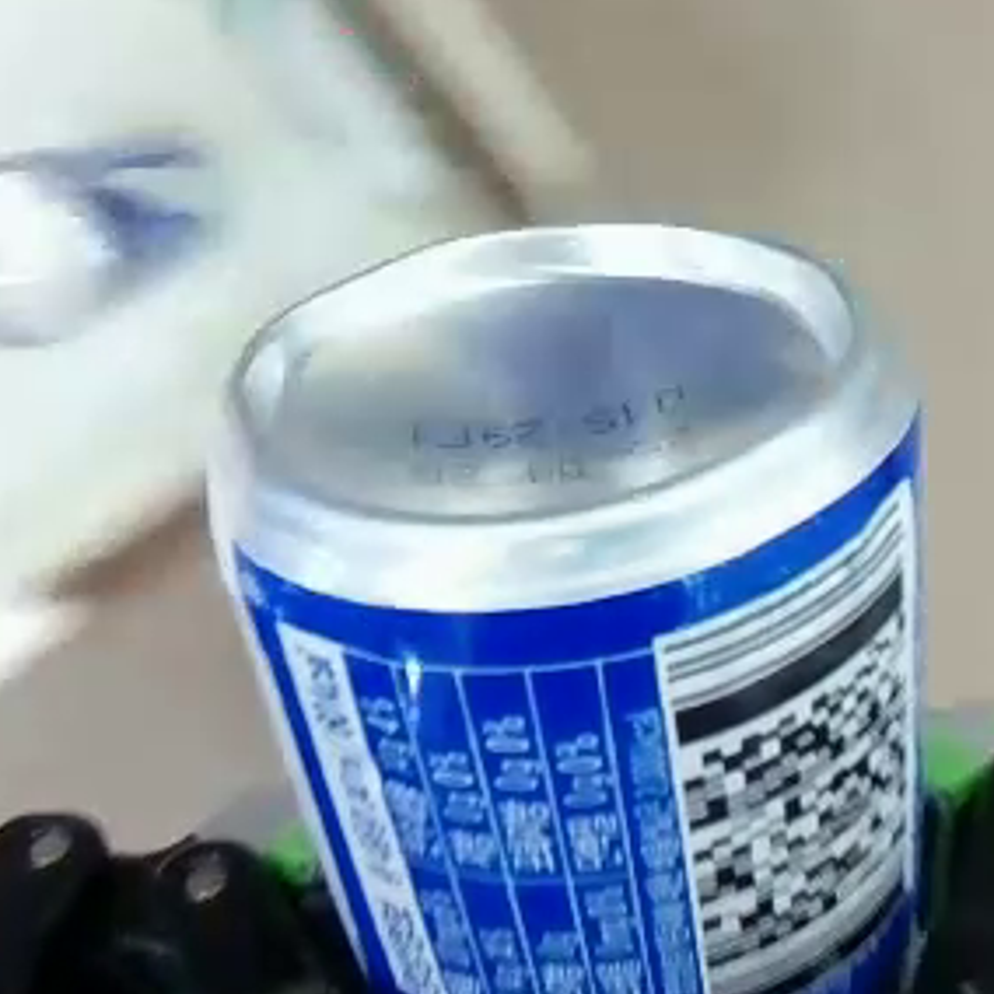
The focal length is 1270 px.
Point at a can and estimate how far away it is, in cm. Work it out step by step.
Pixel: (68, 229)
Edge pixels: (49, 148), (107, 310)
Size in the image = √((107 - 49)² + (310 - 148)²) = 172 px
Physical size ≈ 6.3 cm
Depth = focal length × physical size / size in the image = 1270 × 6.3 / 172 = 46.5 cm
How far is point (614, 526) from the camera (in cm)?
8.2
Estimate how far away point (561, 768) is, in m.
0.085
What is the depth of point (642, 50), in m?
0.428
